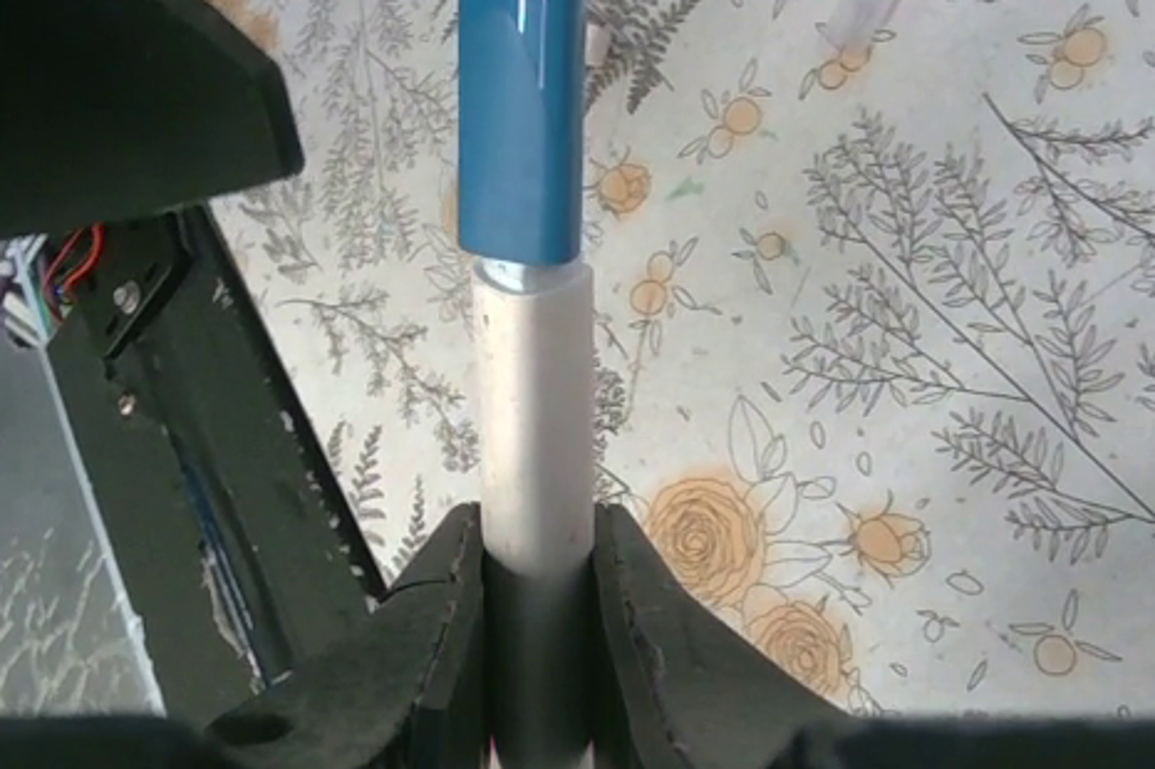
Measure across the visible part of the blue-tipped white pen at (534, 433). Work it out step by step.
True span ≈ 1.2 cm
Edges: (479, 435), (590, 432)
Span in pixels = √((590 − 479)² + (435 − 432)²) = 111 px
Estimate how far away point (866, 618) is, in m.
0.277
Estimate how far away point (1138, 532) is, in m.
0.243
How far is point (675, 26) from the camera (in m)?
0.343
